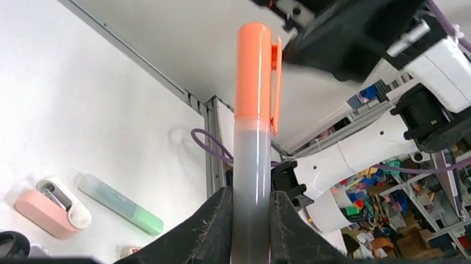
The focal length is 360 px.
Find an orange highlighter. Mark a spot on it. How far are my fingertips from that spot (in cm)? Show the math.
Where the fingertips would meet: at (250, 195), depth ≈ 14.9 cm
Orange highlighter: at (260, 56), depth ≈ 14.1 cm
Ahead = object depth − fingertip depth = 14.1 − 14.9 = -0.8 cm
Right of the fingertips ≈ 0.4 cm
Down from the fingertips ≈ -5.5 cm
Distance = √(ahead² + right² + down²) = √((-0.8)² + 0.4² + (-5.5)²) = 5.6 cm
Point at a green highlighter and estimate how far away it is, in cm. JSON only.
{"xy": [93, 186], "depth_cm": 41.9}
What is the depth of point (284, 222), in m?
0.104
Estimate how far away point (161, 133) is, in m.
0.605
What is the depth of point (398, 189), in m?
3.528
